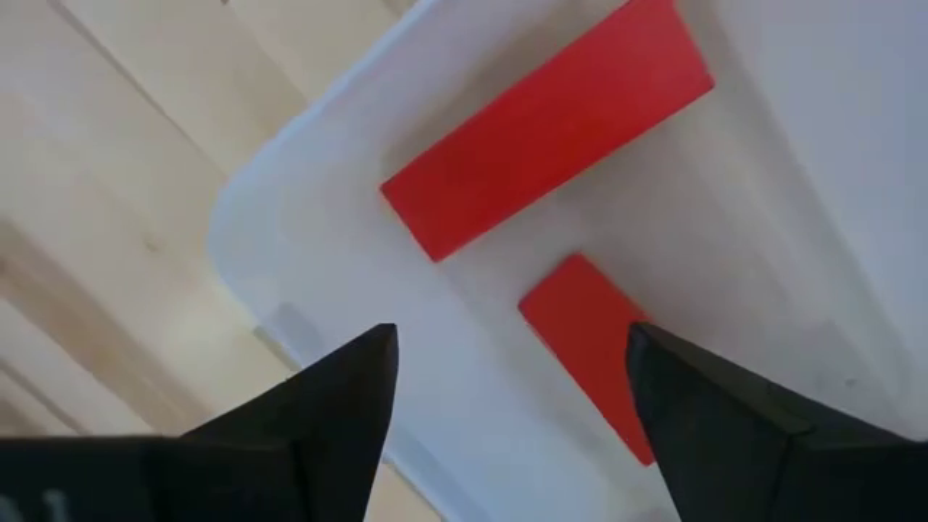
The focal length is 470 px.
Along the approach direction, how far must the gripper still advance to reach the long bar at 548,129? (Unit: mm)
~29 millimetres.

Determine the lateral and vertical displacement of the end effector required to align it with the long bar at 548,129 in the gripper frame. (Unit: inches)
Right by 0.4 inches, then up by 1.8 inches.

